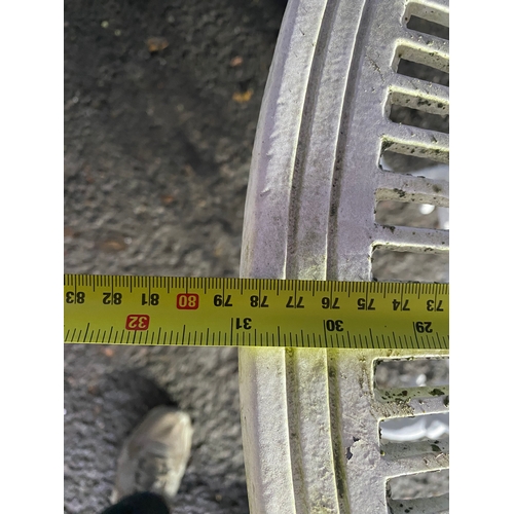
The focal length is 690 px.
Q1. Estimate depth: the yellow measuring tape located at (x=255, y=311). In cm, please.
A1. around 19.0 centimetres

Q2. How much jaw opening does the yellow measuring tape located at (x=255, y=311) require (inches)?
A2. around 0.7 inches

